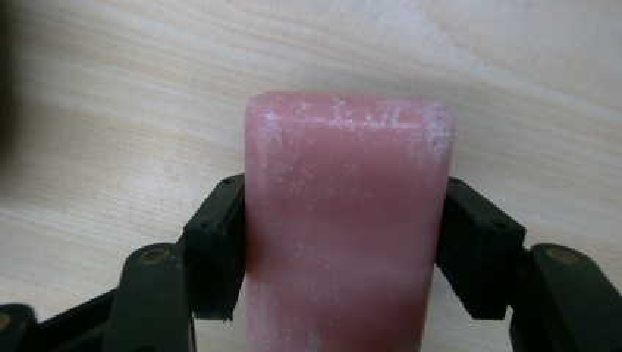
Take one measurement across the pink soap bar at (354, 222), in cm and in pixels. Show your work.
True size: about 4.4 cm
Edge pixels: (247, 222), (439, 222)
Size in the image = 439 - 247 = 192 px
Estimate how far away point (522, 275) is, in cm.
6.7
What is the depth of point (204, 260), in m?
0.07
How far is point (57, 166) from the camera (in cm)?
13.3
